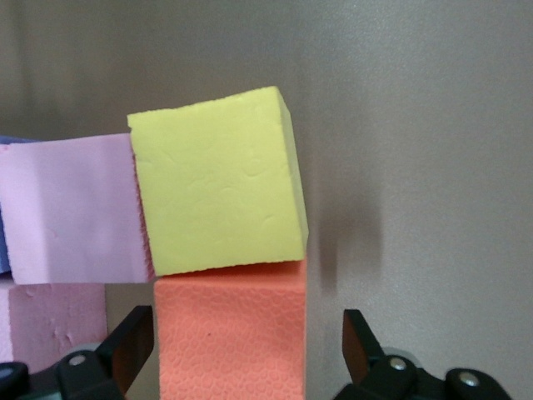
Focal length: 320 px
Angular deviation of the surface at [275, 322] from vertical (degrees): 88°
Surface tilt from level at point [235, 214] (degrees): 1°
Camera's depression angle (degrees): 80°
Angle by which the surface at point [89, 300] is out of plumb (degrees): 1°
